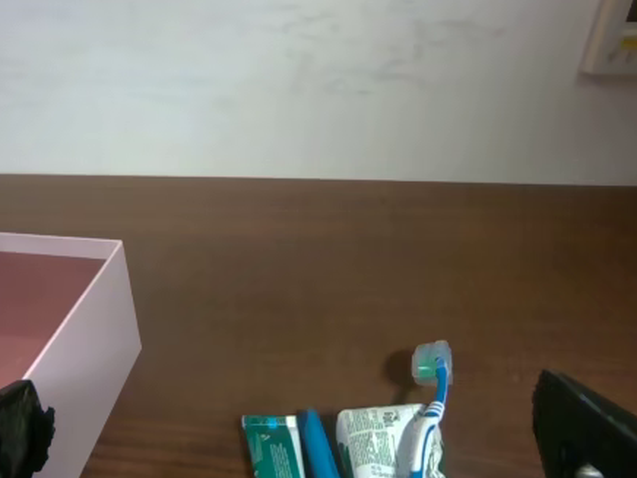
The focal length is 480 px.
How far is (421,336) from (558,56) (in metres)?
0.399

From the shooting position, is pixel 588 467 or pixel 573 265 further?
pixel 573 265

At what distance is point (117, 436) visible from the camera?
27.5cm

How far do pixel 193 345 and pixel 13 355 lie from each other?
13.0cm

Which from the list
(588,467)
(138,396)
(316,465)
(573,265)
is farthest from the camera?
(573,265)

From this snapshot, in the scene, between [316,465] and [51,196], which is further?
[51,196]

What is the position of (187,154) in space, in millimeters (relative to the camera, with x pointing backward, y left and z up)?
(-604, 171, 111)

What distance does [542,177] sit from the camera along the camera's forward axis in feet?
2.127

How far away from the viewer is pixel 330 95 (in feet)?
1.896

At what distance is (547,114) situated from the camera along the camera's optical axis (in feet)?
1.987

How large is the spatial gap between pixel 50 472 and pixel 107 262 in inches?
4.54

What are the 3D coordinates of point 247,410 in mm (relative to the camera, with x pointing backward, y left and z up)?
(-300, 46, -109)

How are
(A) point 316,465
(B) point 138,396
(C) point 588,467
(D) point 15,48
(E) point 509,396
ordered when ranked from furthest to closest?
(D) point 15,48 > (E) point 509,396 > (B) point 138,396 > (A) point 316,465 > (C) point 588,467

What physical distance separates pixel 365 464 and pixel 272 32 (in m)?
0.465

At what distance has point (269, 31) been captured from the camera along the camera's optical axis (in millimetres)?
537

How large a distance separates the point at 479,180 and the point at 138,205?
17.23 inches

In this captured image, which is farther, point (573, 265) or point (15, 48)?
point (15, 48)

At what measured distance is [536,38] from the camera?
0.559 metres

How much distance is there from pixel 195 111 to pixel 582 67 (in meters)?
0.460

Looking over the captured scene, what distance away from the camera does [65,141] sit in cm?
58.5

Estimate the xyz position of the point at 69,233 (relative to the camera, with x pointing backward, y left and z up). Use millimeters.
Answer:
(-478, 264, 6)

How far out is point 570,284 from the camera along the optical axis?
450mm

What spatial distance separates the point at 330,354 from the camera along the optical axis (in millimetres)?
350
